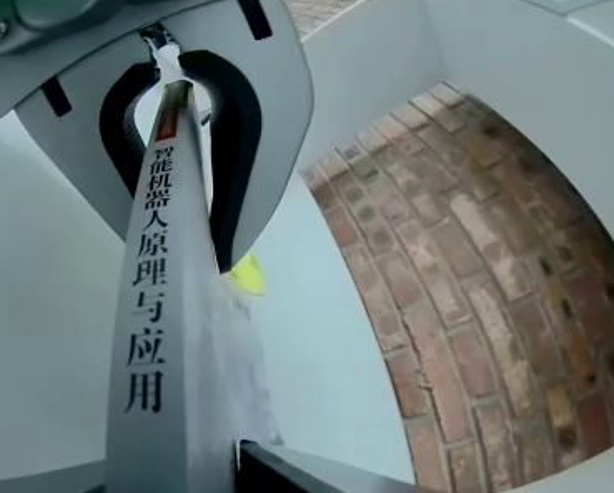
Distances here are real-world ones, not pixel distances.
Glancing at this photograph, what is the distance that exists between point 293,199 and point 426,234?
27.1cm

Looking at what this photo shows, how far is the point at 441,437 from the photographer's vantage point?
341 mm

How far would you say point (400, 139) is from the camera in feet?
2.13

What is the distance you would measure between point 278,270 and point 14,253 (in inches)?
10.69

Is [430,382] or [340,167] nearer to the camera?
[430,382]

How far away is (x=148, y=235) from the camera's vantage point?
6.8 cm

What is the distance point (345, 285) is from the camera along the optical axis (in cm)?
44.1

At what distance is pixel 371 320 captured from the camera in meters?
0.49

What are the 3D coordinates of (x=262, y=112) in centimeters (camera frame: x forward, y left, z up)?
(8.4, 1.3, 4.6)

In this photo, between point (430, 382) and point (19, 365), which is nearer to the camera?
point (19, 365)

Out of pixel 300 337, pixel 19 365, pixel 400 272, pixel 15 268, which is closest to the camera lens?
pixel 19 365

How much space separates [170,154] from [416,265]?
49.4cm

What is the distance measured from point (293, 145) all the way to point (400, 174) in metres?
0.57

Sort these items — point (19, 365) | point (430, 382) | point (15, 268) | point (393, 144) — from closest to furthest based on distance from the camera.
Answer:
point (19, 365) → point (15, 268) → point (430, 382) → point (393, 144)

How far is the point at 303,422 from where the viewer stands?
196 millimetres

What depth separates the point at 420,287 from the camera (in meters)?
0.48

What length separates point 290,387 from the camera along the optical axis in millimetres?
210

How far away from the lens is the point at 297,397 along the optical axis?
209 millimetres

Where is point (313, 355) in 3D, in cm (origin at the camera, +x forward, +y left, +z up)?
(27.0, -1.2, -12.0)

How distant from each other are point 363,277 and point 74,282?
51.1 cm

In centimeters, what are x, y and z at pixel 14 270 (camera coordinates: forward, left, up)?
(7.0, 14.0, -0.1)

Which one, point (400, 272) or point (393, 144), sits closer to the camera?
point (400, 272)

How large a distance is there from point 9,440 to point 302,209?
52.5 centimetres
